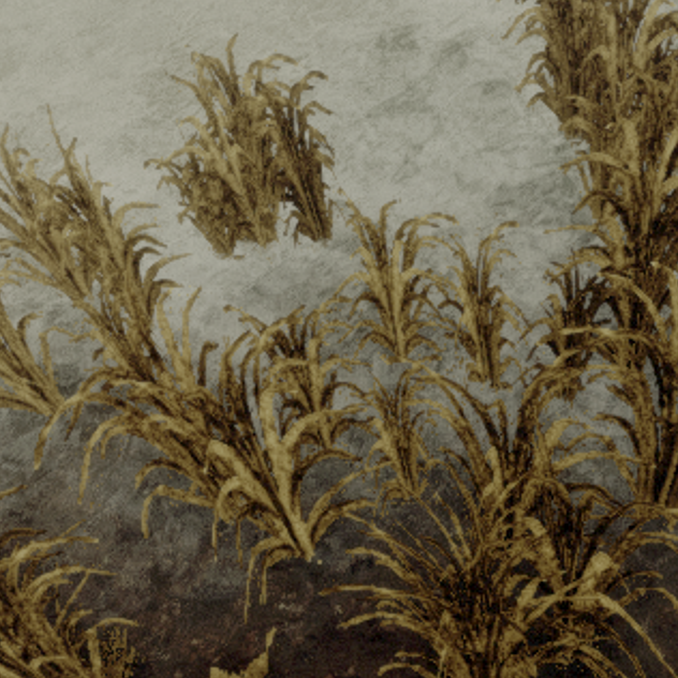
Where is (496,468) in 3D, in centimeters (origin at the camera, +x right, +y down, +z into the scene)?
(68, 53, 318)

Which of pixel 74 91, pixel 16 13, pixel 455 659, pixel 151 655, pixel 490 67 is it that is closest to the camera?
pixel 455 659

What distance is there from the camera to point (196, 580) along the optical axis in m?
4.43

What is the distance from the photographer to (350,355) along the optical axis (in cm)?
519

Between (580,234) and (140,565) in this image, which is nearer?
(140,565)

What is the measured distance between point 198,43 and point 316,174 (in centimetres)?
454

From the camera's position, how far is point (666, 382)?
3164 mm

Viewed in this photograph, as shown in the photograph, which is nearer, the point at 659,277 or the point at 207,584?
the point at 659,277

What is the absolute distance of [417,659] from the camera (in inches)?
156

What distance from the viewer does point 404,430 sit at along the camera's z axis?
3798mm

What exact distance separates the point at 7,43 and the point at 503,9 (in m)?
7.24

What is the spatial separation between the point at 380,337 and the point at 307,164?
4.71ft

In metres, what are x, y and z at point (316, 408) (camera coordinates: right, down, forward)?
(-0.15, 0.39, 4.35)

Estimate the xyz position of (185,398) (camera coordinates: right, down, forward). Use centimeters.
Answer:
(-61, 21, 279)

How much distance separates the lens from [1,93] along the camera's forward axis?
8645 mm

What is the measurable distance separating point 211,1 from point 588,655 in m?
8.91

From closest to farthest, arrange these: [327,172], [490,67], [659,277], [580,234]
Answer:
[659,277] → [580,234] → [327,172] → [490,67]

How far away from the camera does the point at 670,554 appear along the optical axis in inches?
160

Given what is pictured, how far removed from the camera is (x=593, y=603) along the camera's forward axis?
9.66 ft

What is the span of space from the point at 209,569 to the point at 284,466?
52.0 inches

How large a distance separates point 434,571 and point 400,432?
117 centimetres

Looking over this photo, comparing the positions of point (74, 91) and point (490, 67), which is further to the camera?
point (74, 91)

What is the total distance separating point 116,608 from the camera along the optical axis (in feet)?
14.5
